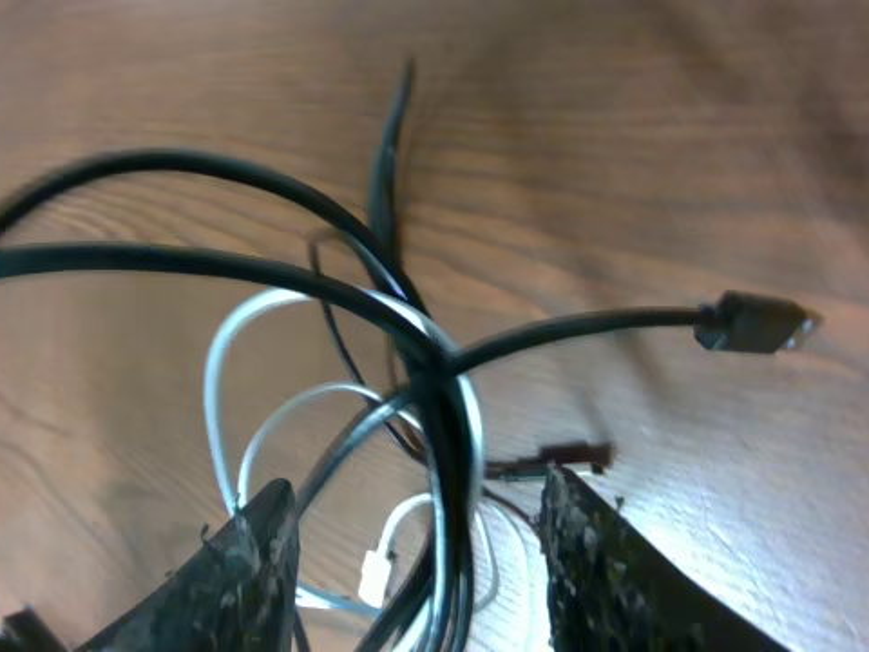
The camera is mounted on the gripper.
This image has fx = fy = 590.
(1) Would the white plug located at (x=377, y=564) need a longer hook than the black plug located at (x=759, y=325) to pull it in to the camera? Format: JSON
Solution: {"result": "yes"}
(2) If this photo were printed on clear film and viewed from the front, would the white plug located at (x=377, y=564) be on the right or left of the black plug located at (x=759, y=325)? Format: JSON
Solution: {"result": "left"}
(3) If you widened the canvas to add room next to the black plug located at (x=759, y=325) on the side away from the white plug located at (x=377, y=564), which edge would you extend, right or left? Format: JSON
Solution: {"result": "right"}
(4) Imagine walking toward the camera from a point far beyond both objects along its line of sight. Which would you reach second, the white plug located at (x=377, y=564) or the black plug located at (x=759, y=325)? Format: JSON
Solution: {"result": "the black plug"}
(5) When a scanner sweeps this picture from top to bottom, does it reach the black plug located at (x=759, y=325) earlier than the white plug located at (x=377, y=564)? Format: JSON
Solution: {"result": "yes"}
